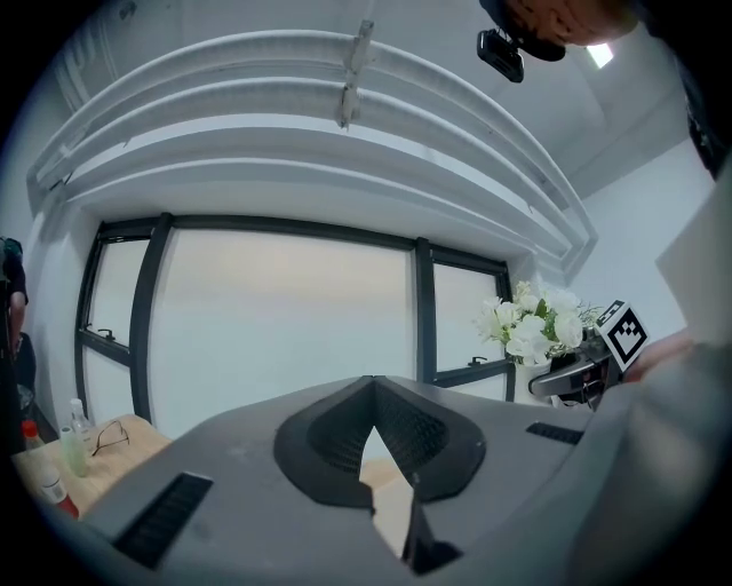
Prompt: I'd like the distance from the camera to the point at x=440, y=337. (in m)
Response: 1.00 metres.

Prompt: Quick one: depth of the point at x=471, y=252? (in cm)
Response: 118 centimetres.

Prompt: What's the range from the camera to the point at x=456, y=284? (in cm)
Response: 112 centimetres.

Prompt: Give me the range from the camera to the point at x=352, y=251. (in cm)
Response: 99 centimetres.

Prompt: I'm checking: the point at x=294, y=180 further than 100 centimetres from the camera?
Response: No.

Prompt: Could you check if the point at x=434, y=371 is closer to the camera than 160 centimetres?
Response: Yes.

